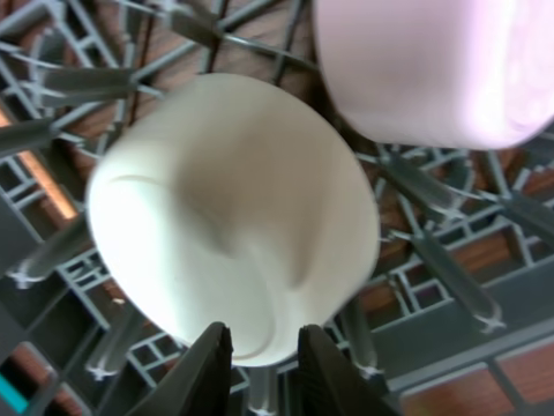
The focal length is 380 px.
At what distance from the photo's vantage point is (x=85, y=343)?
22.4cm

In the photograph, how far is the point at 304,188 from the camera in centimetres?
12.8

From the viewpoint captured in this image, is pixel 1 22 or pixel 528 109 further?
pixel 1 22

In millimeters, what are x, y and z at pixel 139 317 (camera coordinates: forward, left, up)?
(193, 72, -57)

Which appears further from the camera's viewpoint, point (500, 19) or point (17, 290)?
point (17, 290)

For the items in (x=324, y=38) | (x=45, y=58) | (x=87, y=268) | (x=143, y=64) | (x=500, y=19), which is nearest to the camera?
(x=500, y=19)

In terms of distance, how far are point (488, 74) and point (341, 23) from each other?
0.143 ft

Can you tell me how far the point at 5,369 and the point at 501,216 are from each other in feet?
1.149

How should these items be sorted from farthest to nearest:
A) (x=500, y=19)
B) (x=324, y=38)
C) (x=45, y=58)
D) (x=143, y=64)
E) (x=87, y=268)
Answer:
(x=87, y=268) → (x=143, y=64) → (x=45, y=58) → (x=324, y=38) → (x=500, y=19)

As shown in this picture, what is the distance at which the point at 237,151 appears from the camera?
0.393 feet

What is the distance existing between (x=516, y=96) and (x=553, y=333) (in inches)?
5.55

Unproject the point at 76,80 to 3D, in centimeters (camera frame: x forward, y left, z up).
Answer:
(13.7, 7.6, 4.8)

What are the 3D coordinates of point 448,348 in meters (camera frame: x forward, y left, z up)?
(0.210, -0.095, -0.078)

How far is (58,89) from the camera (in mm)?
125

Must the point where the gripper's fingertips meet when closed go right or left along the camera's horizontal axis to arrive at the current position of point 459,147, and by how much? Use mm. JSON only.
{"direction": "right", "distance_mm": 67}

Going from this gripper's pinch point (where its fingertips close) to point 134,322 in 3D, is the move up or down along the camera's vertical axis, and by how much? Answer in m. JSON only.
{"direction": "down", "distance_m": 0.024}

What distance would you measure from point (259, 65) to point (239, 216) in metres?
0.115

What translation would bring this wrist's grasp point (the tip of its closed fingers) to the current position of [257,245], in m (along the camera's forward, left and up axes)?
(0.023, 0.002, 0.023)

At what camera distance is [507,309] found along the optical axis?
0.214 meters

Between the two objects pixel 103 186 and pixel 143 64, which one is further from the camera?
pixel 143 64

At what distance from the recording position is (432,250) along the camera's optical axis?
207mm

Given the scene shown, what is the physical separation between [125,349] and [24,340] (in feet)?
0.198

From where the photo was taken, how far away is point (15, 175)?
0.708 ft

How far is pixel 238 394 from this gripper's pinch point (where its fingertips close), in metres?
0.197

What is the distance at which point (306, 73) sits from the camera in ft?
0.654

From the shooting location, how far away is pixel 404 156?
0.677 feet

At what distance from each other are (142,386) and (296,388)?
0.351 feet
